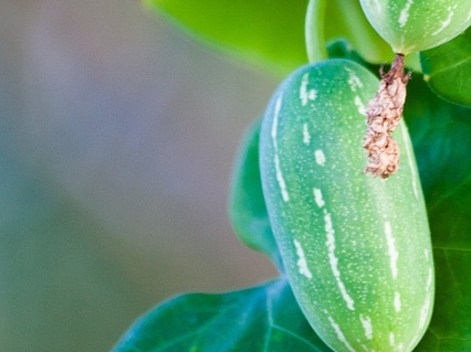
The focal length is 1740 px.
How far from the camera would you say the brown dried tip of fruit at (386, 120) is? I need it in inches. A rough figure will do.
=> 10 in
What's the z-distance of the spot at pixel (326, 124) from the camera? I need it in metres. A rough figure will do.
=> 0.26 m
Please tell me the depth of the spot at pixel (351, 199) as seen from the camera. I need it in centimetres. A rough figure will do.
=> 25 cm
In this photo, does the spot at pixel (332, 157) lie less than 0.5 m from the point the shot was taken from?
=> yep
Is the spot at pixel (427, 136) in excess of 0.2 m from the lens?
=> yep
